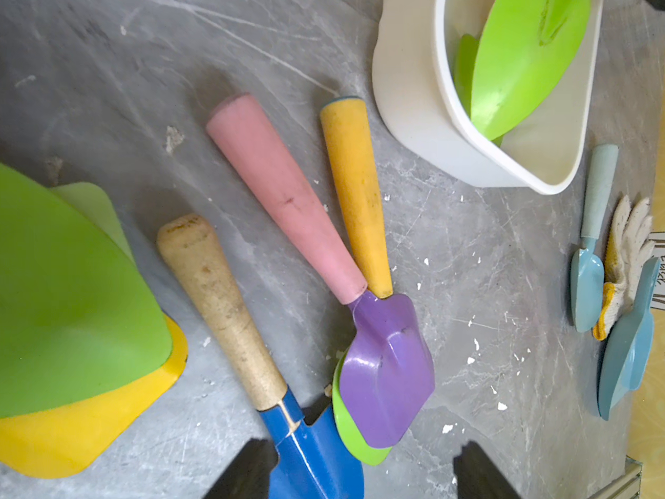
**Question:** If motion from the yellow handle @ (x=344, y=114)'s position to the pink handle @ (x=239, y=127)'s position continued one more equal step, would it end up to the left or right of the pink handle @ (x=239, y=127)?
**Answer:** left

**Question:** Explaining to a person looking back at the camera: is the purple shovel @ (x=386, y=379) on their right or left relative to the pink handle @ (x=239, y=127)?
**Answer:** left

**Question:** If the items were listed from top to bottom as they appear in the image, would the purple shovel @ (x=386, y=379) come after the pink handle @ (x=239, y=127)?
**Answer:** yes

